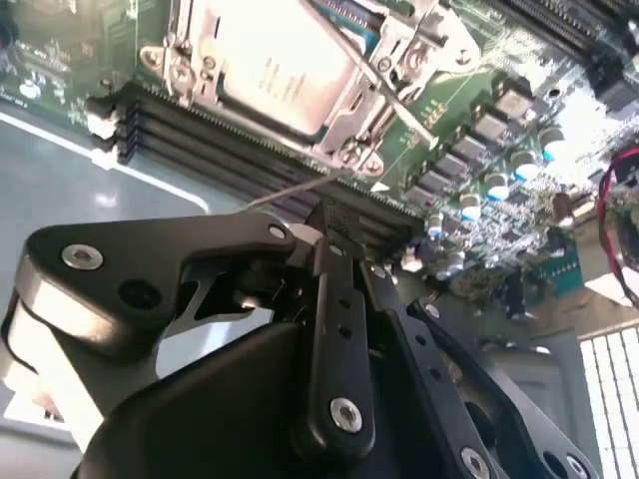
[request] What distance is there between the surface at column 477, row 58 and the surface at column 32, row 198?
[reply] 18.2 centimetres.
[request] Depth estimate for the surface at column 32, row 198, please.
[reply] 16.8 centimetres.
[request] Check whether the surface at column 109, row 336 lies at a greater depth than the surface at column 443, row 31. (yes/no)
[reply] No.
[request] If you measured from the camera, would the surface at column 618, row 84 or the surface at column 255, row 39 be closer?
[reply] The surface at column 618, row 84.
